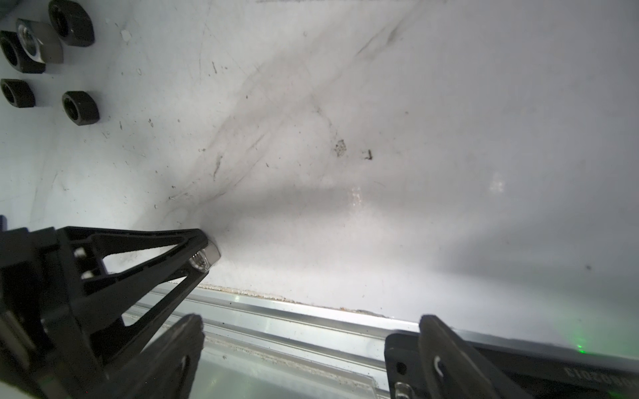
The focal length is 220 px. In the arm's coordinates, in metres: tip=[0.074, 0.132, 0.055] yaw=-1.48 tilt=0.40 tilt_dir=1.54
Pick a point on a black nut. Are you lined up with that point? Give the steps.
Black nut: pixel (81, 108)
Where the gripper would land: (343, 259)
Offset right in the image ≈ -0.200 m
Offset up in the image ≈ 0.074 m
Image right, in the arm's axes = (cos(yaw), sin(yaw)) = (cos(-1.48), sin(-1.48)) = (0.091, -0.996)
Image up, in the arm's axes = (-sin(yaw), cos(yaw)) = (0.996, 0.091)
Move = offset right × image right + offset up × image up = -0.200 × (0.091, -0.996) + 0.074 × (0.996, 0.091) = (0.056, 0.206) m
Goal = tip + move = (0.074, 0.132) + (0.056, 0.206) = (0.130, 0.338) m
Length of the move = √(0.056² + 0.206²) = 0.213 m
Lined up (within 0.02 m)? 0.213 ≥ 0.02, so no
